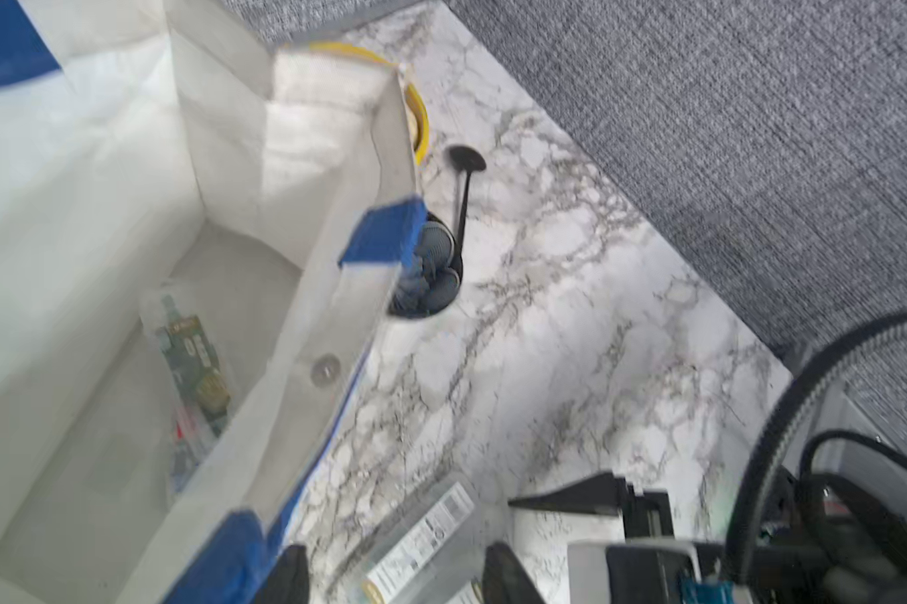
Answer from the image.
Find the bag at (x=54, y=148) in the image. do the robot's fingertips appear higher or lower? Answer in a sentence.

The robot's fingertips are lower in the image.

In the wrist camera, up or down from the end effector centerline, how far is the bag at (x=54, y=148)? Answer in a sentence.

To line the gripper up with the bag at (x=54, y=148) in its own frame, it must move 5.3cm up.

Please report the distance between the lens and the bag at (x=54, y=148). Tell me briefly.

The depth at the bag at (x=54, y=148) is 23.2cm.

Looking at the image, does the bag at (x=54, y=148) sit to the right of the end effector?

Nope

